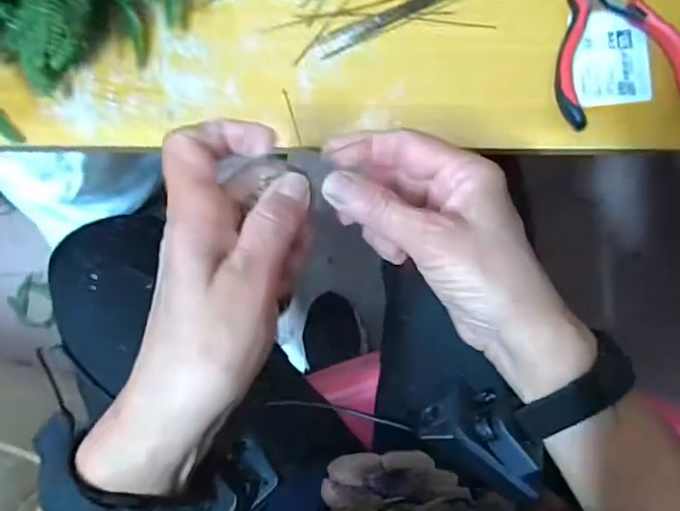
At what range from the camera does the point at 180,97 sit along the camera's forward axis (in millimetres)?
357

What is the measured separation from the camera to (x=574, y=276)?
0.815 meters

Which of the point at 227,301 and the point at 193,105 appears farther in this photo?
the point at 193,105

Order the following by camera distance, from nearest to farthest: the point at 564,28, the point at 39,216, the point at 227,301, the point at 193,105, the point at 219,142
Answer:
the point at 227,301, the point at 219,142, the point at 564,28, the point at 193,105, the point at 39,216

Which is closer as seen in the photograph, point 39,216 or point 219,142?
point 219,142

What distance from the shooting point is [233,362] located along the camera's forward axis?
21.0cm

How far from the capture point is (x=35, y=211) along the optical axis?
83.2cm

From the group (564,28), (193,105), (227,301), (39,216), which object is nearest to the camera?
(227,301)

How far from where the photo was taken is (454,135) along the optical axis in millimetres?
338

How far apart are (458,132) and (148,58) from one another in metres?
0.199

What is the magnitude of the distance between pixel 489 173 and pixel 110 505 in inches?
8.31

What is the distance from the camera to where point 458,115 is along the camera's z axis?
33.7 cm

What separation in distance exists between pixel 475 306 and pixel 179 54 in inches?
10.03

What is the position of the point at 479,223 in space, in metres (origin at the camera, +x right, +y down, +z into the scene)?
(0.063, -0.014, 0.225)

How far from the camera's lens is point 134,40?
36.0cm

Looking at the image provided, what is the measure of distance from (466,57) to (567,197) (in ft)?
1.844

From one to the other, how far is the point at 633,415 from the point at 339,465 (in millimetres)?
205

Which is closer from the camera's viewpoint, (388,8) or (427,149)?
(427,149)

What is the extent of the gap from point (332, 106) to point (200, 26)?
96 millimetres

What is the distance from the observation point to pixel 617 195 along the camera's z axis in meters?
0.767

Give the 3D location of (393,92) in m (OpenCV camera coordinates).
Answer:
(0.038, -0.104, 0.343)

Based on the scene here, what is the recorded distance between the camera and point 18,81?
36.7cm

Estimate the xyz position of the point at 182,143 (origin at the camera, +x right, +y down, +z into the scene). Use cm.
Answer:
(-6.4, -4.7, 24.3)
